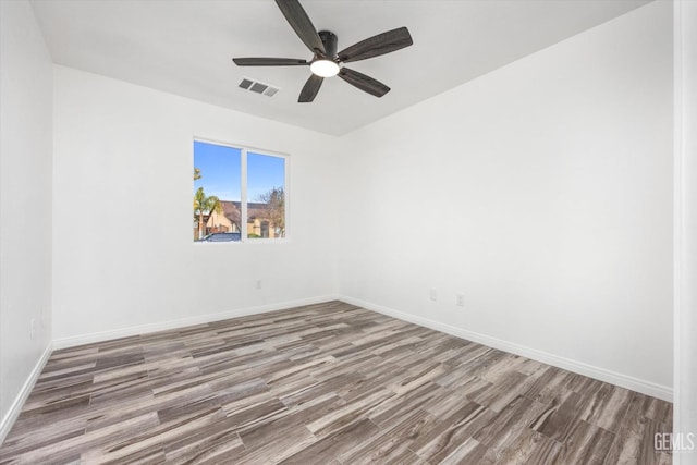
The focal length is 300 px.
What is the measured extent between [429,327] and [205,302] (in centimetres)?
273

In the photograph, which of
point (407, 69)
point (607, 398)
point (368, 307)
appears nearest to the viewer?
point (607, 398)

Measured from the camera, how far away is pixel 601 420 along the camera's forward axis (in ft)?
6.12

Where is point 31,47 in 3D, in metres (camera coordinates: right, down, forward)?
(-2.31, -1.34, 2.21)

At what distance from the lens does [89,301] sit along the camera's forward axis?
3.06 m

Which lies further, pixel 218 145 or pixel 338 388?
pixel 218 145

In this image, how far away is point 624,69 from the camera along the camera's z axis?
224 cm

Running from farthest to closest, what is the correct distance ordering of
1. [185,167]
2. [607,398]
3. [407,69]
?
1. [185,167]
2. [407,69]
3. [607,398]

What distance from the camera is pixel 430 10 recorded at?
87.0 inches

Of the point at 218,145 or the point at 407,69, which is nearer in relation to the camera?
the point at 407,69

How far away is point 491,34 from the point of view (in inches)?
96.7

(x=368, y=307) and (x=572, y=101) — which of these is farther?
(x=368, y=307)

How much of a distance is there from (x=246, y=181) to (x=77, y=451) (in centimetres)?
328

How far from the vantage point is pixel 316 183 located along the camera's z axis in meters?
4.85

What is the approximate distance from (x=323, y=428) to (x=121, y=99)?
3695 millimetres

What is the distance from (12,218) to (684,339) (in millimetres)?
3209

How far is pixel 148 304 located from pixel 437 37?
12.8 ft

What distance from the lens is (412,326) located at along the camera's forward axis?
143 inches

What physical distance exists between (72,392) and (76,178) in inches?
79.1

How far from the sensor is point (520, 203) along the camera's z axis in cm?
281

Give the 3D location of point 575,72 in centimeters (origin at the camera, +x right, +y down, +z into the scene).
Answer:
(184, -130, 247)

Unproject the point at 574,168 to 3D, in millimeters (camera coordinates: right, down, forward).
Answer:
(1834, -521, 2471)

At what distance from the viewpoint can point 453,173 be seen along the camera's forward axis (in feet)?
11.0
